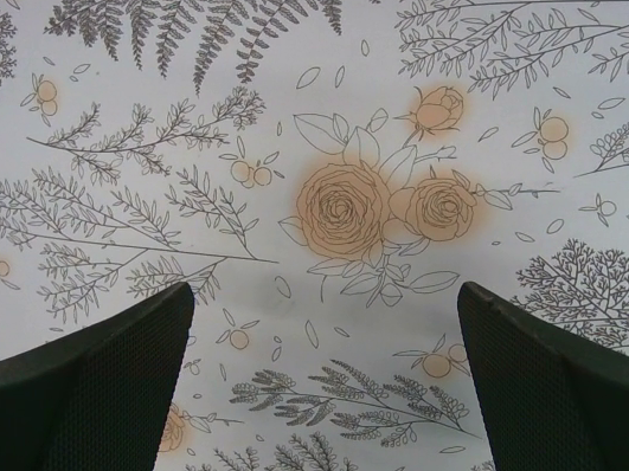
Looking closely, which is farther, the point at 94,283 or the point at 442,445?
the point at 94,283

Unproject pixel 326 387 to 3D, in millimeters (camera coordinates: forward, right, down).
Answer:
(209, 5, 68)

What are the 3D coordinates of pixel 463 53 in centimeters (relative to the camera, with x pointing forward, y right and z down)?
(18.0, 5.9, -7.1)

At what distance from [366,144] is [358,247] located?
1.71 inches

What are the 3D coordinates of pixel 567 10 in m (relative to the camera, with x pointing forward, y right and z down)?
(0.170, 0.095, -0.085)

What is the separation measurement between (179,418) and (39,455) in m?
0.167

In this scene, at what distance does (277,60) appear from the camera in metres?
0.197

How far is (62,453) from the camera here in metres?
0.079

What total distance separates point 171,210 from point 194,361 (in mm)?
73

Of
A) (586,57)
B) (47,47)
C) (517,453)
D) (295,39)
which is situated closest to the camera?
(517,453)

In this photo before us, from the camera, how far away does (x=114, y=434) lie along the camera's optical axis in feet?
0.319

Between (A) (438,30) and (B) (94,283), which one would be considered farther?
(B) (94,283)

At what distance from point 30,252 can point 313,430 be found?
16.6cm

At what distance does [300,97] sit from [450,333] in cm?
11.8

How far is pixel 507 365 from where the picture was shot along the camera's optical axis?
106 mm

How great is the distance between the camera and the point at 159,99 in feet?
0.694

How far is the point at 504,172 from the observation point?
182mm

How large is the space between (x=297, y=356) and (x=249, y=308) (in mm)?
31

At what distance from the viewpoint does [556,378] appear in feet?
0.274

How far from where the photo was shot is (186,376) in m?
0.225

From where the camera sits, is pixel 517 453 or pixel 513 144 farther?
pixel 513 144

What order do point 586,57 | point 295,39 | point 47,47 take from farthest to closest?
point 47,47, point 295,39, point 586,57

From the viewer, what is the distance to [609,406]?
6.7 cm
